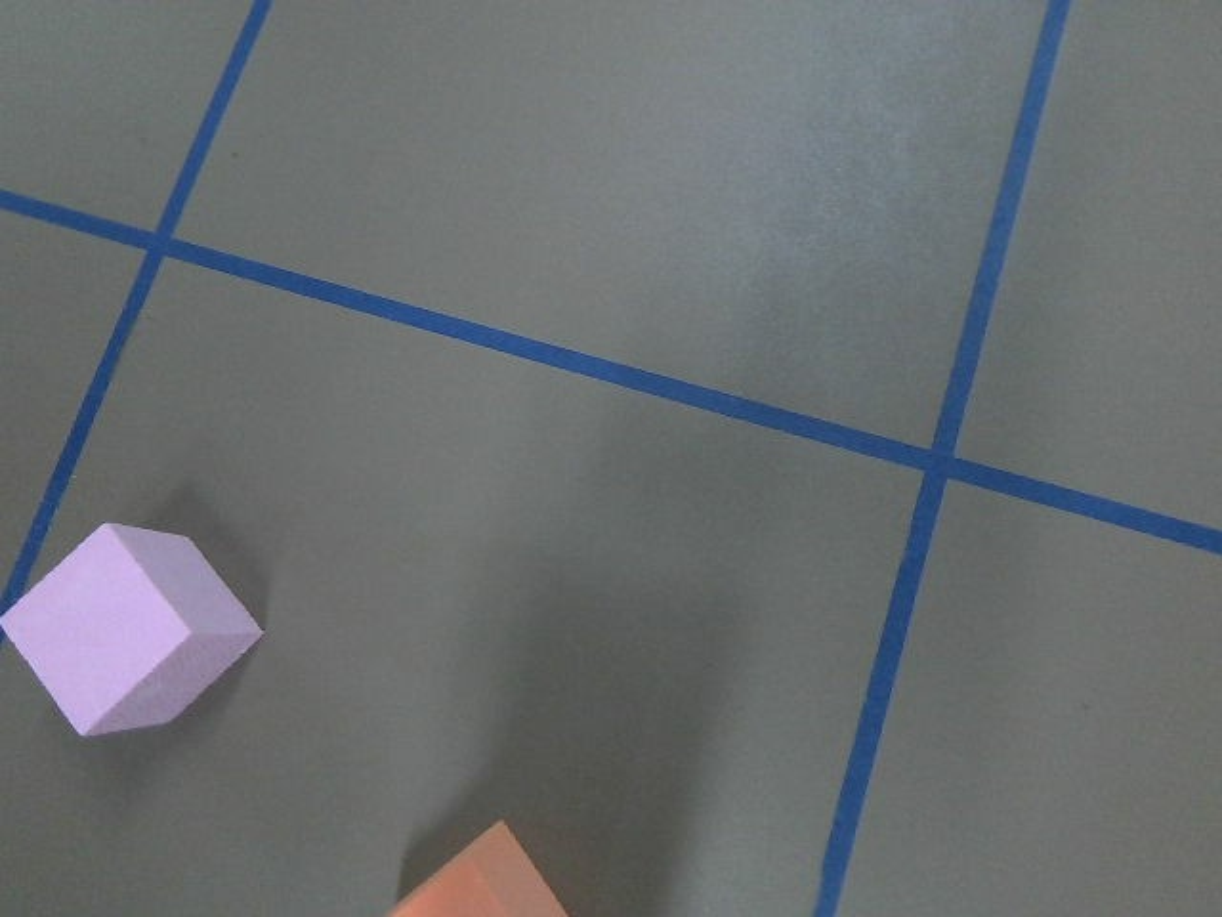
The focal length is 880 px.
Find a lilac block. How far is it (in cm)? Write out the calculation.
Pixel: (134, 625)
Endpoints: (65, 560), (192, 700)
Span in pixels = sqrt((192 - 65)**2 + (700 - 560)**2) = 189 px
True span ~ 8.4 cm
Distance from the camera = focal length * true span / span in pixels = 880 * 8.4 / 189 = 39.1 cm
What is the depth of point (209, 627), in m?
0.372
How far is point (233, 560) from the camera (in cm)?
42.2
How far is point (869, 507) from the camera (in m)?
0.393
